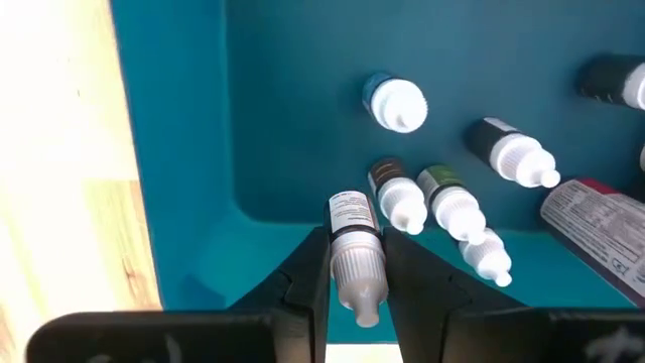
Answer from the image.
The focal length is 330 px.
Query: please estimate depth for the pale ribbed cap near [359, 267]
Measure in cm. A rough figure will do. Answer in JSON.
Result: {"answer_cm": 9}
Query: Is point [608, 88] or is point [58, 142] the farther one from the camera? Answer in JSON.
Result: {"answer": "point [58, 142]"}
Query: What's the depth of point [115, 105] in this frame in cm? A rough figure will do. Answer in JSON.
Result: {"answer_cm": 15}
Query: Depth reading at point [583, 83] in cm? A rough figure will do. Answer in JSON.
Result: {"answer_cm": 15}
